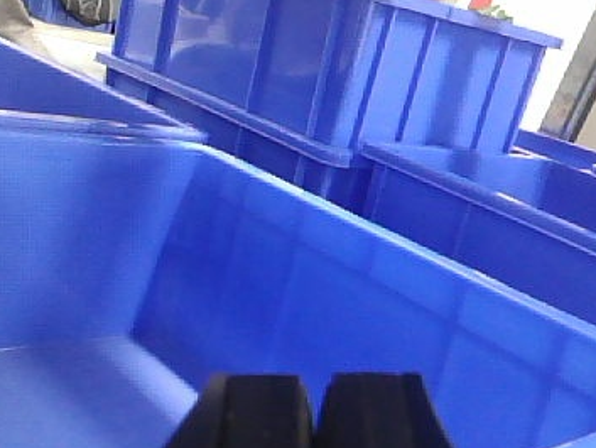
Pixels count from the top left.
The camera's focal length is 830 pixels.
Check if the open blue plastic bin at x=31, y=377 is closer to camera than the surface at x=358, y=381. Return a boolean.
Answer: False
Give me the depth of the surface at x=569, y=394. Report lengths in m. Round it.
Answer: About 0.41 metres
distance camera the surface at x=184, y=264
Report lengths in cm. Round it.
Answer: About 62 centimetres
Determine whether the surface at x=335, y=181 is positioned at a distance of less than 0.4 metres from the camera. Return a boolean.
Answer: False
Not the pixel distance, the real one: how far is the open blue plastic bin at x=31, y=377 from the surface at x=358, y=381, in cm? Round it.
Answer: About 49 centimetres
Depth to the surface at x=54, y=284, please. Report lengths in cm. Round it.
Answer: About 59 centimetres
